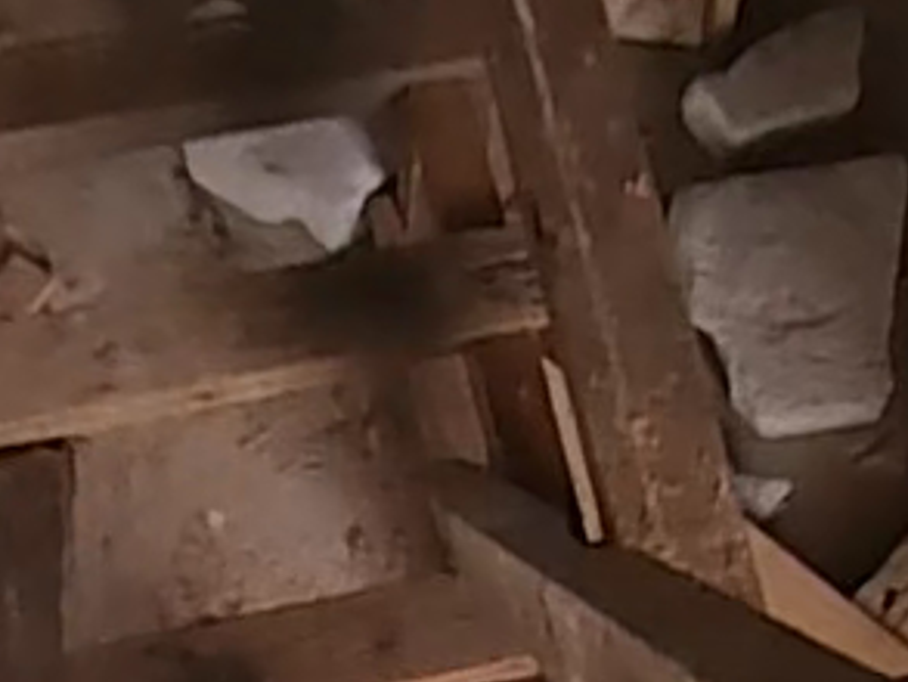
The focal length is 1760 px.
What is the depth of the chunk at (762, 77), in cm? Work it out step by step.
Edges: (680, 115), (863, 54)
Actual span ≈ 15.2 cm
Apparent span = √((863 − 680)² + (115 − 54)²) = 193 px
Distance = focal length × actual span / apparent span = 1760 × 15.2 / 193 = 138.6 cm
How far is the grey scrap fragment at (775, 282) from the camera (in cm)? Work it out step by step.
Edges: (788, 168), (788, 440)
Actual span ≈ 20.8 cm
Apparent span = 440 − 168 = 272 px
Distance = focal length × actual span / apparent span = 1760 × 20.8 / 272 = 134.6 cm
